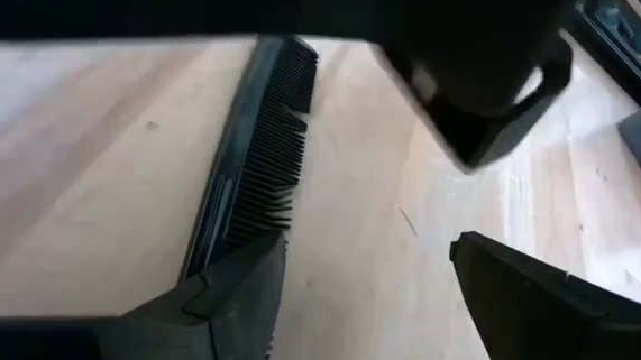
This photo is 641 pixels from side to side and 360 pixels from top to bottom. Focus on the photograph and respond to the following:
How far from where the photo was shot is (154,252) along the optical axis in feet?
0.297

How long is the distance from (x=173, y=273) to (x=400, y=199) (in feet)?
0.279

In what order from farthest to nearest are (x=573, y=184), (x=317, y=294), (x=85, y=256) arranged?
(x=573, y=184) > (x=317, y=294) > (x=85, y=256)

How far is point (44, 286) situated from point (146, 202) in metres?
0.027

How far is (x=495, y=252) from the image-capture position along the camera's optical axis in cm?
8.4

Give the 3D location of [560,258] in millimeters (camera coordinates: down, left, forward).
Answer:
(42, -128, 187)

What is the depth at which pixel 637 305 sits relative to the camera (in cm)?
6.0

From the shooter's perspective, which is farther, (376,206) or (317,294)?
(376,206)

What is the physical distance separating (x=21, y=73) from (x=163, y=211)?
0.048 m

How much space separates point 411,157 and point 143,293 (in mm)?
112

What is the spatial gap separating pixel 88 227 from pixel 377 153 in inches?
3.90

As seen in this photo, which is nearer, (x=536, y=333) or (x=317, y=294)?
(x=536, y=333)

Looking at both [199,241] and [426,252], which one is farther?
[426,252]

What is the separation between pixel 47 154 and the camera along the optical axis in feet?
0.286

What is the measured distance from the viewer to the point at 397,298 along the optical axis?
121 mm

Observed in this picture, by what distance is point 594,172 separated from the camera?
0.261m

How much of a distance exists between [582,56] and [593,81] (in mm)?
34

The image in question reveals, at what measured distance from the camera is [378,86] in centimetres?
16.2

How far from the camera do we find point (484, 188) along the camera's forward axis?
176mm

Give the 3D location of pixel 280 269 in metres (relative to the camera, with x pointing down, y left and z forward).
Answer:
(0.024, 0.011, 0.096)

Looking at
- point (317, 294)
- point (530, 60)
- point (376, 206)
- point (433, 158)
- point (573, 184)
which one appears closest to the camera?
point (530, 60)

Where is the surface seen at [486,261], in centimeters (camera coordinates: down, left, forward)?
(1.9, -3.9, 8.4)

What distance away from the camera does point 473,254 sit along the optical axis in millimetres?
91
